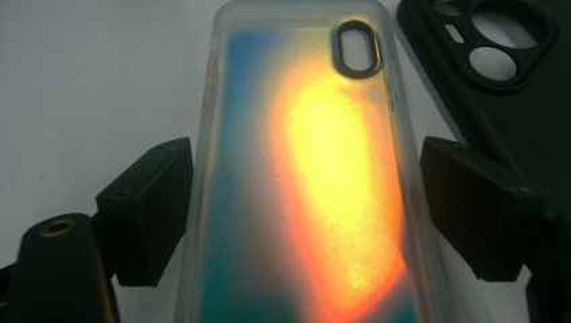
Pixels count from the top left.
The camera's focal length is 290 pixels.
[request] Between the case at [303, 175] and the point at [536, 167], how far is it? Roughly is fine. Don't use digits.
[reply] Eight centimetres.
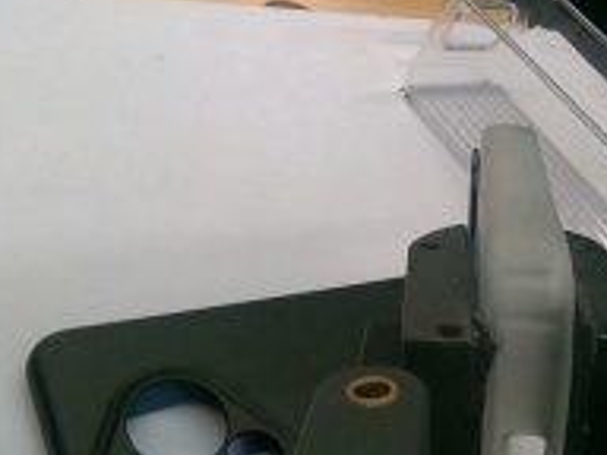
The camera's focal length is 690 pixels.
[request] Between the black case at [235, 374] and the point at [504, 99], how far is it? Roughly is fine. Don't use digits.
[reply] Twenty-four centimetres.
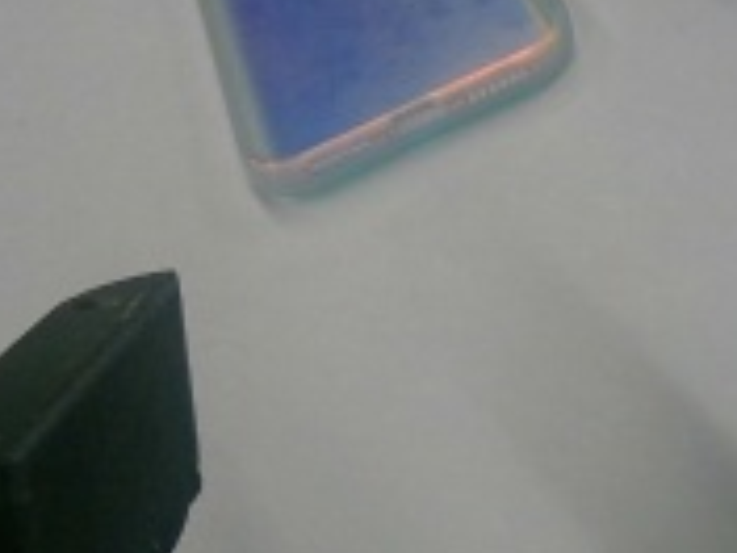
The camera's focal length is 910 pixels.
[request] Between the point at [450, 408] and the point at [106, 23], how far is it? Roughly is fine. Don't use digits.
[reply] Sixteen centimetres.
